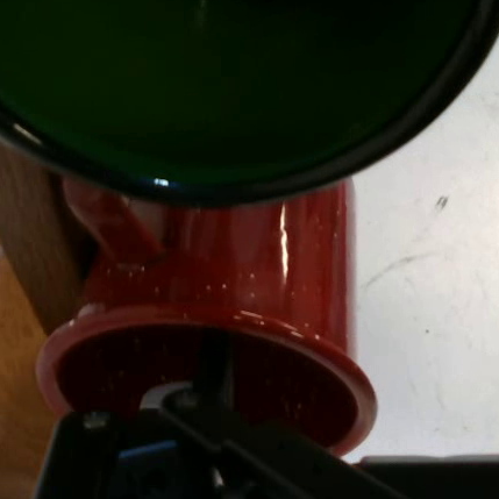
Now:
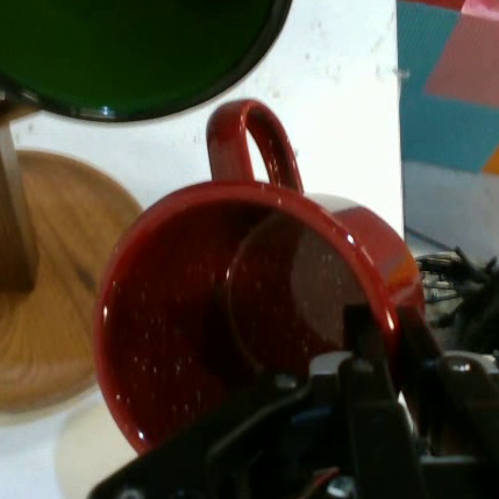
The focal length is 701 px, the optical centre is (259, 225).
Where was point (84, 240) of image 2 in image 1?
hidden
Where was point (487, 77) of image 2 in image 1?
out of view
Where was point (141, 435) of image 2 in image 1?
out of view
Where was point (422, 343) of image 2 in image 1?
on the gripper
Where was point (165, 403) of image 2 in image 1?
out of view
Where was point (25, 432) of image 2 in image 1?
out of view
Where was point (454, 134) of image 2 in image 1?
out of view
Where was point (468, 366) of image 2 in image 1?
on the gripper
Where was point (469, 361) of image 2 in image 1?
on the gripper
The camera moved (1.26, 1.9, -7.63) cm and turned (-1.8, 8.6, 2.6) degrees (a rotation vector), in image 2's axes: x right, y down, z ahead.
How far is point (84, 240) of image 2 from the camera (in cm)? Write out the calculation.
In image 1: hidden, so can't triangulate
Estimated depth ≈ 37.5 cm
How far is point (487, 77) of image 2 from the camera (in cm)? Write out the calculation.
In image 1: out of view, so can't triangulate
Estimated depth ≈ 101.8 cm
